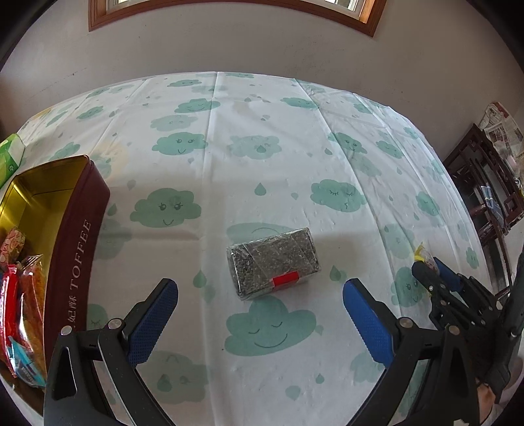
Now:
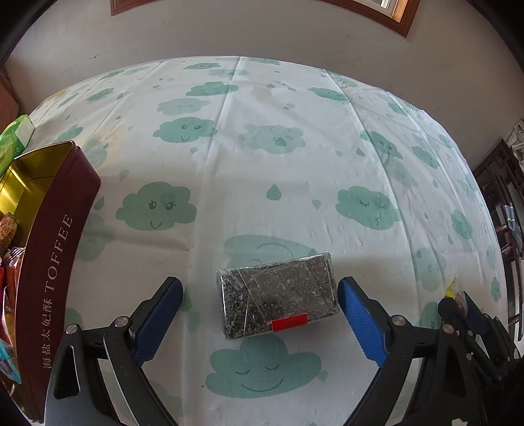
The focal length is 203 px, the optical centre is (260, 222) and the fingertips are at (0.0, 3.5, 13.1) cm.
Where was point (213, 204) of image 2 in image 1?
[213, 203]
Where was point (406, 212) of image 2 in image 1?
[372, 197]
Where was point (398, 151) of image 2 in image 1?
[363, 147]
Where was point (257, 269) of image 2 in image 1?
[257, 242]
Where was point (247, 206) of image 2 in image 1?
[241, 201]
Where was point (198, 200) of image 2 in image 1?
[201, 200]
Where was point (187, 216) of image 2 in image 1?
[194, 213]
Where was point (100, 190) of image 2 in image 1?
[110, 199]
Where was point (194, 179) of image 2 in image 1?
[195, 184]
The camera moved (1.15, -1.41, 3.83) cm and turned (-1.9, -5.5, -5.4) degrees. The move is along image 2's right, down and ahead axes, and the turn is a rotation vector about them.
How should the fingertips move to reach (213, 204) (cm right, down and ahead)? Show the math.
Same point in image 1: (213, 203)
Lens distortion: small
Corrected for the turn = (213, 203) rotated by (1.9, 5.5, 5.4) degrees = (235, 193)
Disparity in x = 235 - 213 = 22 px
Pixels from centre = 235 - 260 = -25 px
Depth = (focal length * move right - pixels from centre * move ahead) / disparity = (203 * 1.15 - (-25) * 3.83) / 22 = (233.45 - (-95.75)) / 22 = 329.2 / 22 = 15.0 cm
Right of the camera = (x - centre x) * depth / focal length = (213 - 260) * 15.0 / 203 = -3.5 cm
Down from the camera = (y - centre y) * depth / focal length = (204 - 222) * 15.0 / 203 = -1.3 cm
Offset = (right, down, depth) - fingertips = (-3.5, -1.3, 15.0) - (0.0, 3.5, 13.1) = (-3.5, -4.8, 1.9) cm
If I closed now, would that point be between the fingertips? no
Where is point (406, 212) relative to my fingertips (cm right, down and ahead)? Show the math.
Same point in image 1: (372, 197)
Lens distortion: too large to triangulate
Depth by eye: about 16.6 cm
Right of the camera: about 14.8 cm
Down from the camera: about -1.0 cm
Offset = (right, down, depth) - fingertips = (14.8, -1.0, 16.6) - (0.0, 3.5, 13.1) = (14.8, -4.5, 3.5) cm
If I closed now, would that point be between the fingertips? no
